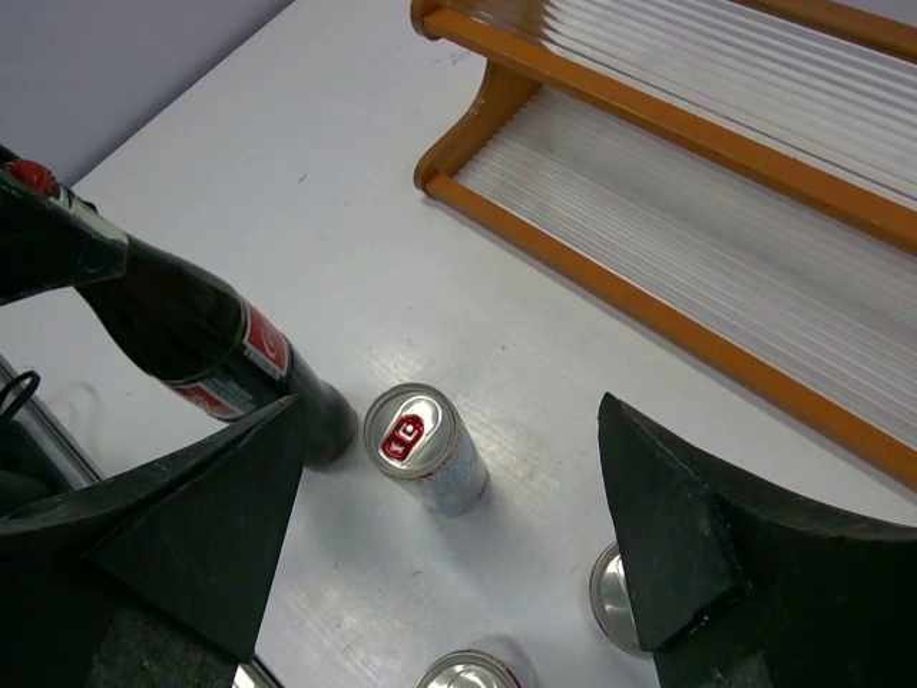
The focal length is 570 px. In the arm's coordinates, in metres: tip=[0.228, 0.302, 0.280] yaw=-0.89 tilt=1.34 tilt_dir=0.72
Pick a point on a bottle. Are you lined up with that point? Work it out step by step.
Bottle: at (174, 316)
Where the gripper would land if lowered vertically: (528, 540)
Gap right in the picture ≈ -0.144 m
Gap up in the picture ≈ 0.074 m
Picture right, in the arm's axes = (cos(yaw), sin(yaw)) = (cos(-0.89), sin(-0.89)) = (0.629, -0.777)
Picture up, in the arm's axes = (-sin(yaw), cos(yaw)) = (0.777, 0.629)
Move = gap right · picture right + gap up · picture up = -0.144 · (0.629, -0.777) + 0.074 · (0.777, 0.629) = (-0.033, 0.158) m
Target = tip + move = (0.228, 0.302) + (-0.033, 0.158) = (0.195, 0.460) m
Distance to move = √((-0.033)² + 0.158²) = 0.161 m
Lined up (within 0.02 m)? 0.161 ≥ 0.02, so no
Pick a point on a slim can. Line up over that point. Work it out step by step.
Slim can: at (492, 662)
Where the gripper would land if lowered vertically: (528, 540)
Gap right in the picture ≈ -0.009 m
Gap up in the picture ≈ -0.067 m
Picture right, in the arm's axes = (cos(yaw), sin(yaw)) = (cos(-0.89), sin(-0.89)) = (0.629, -0.777)
Picture up, in the arm's axes = (-sin(yaw), cos(yaw)) = (0.777, 0.629)
Move = gap right · picture right + gap up · picture up = -0.009 · (0.629, -0.777) + (-0.067) · (0.777, 0.629) = (-0.058, -0.035) m
Target = tip + move = (0.228, 0.302) + (-0.058, -0.035) = (0.170, 0.267) m
Distance to move = √((-0.058)² + (-0.035)²) = 0.068 m
Lined up to begin with (within 0.02 m)? 0.068 ≥ 0.02, so no
